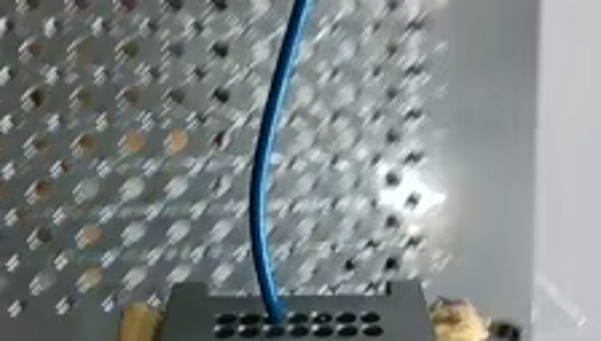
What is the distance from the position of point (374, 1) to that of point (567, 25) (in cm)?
9.8

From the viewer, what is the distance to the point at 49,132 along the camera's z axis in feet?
1.193

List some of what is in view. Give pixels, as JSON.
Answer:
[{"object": "blue cable", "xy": [275, 111]}]

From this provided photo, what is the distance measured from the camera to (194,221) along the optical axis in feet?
1.235

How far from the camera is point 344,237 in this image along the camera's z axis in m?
0.390

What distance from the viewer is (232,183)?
37.9 cm

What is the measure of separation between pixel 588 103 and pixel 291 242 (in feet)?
0.542

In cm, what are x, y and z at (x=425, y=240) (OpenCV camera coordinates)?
(6.2, 3.5, 39.8)

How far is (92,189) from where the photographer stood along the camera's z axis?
0.368 metres

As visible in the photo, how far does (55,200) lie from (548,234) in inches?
9.59

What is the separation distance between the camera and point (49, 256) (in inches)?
14.36

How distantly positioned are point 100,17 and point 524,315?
0.824 feet

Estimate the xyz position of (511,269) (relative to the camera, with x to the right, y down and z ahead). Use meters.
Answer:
(0.106, 0.050, 0.407)

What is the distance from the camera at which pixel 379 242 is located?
0.393m

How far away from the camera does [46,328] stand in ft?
1.200
